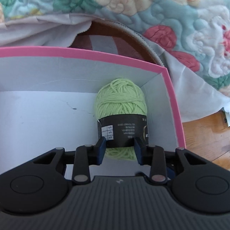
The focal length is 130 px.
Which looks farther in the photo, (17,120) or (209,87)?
(209,87)

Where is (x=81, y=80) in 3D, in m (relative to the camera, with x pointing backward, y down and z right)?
(-0.184, -0.049, -0.049)

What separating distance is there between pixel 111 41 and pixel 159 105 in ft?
0.436

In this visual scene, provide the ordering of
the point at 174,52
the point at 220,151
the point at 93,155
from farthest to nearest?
1. the point at 220,151
2. the point at 174,52
3. the point at 93,155

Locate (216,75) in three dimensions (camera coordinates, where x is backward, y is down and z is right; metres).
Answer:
(-0.161, -0.062, 0.164)

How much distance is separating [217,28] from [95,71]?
0.170m

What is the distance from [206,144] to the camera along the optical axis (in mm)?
379

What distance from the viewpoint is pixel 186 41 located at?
131mm

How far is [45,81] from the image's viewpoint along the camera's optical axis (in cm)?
17.1

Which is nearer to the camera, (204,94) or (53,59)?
(53,59)

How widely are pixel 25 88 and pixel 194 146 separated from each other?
447 mm

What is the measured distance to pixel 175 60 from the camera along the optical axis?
173mm

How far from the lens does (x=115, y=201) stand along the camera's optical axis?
47 millimetres

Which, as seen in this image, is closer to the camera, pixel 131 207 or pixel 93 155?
pixel 131 207

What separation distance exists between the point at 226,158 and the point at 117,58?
65.8 cm

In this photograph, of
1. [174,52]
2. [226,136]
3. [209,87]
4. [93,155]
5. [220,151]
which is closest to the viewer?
[93,155]

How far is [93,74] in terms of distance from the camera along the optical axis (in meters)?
0.171

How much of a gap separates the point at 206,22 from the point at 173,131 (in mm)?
147

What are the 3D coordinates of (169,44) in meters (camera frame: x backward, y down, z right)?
(-0.150, -0.095, 0.074)

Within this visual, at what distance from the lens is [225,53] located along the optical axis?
0.117 m

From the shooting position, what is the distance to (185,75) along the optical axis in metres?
0.189

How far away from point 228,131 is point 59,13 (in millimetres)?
837

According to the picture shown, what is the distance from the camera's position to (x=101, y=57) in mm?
143
